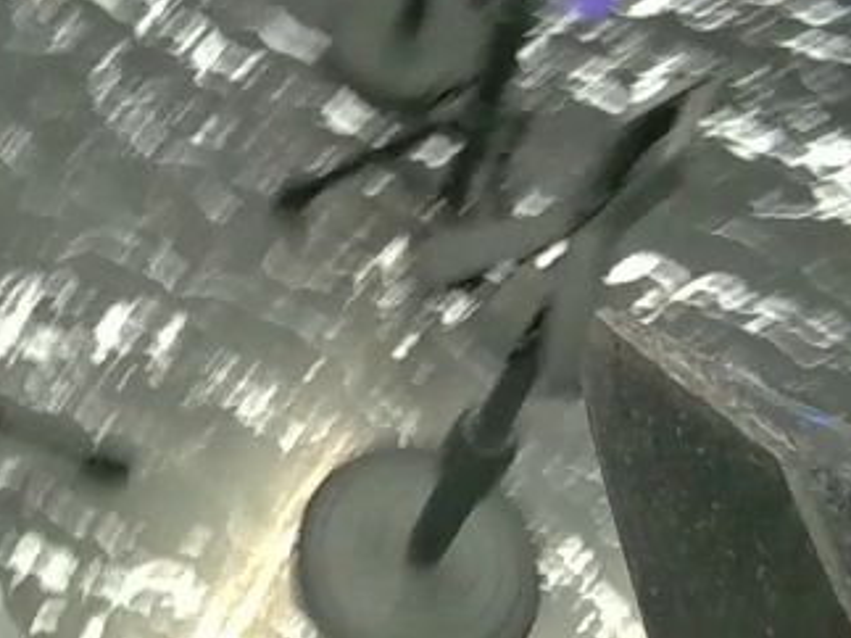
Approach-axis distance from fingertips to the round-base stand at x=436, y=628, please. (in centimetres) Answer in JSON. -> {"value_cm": 6.4}
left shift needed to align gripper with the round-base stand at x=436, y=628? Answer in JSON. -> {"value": false}
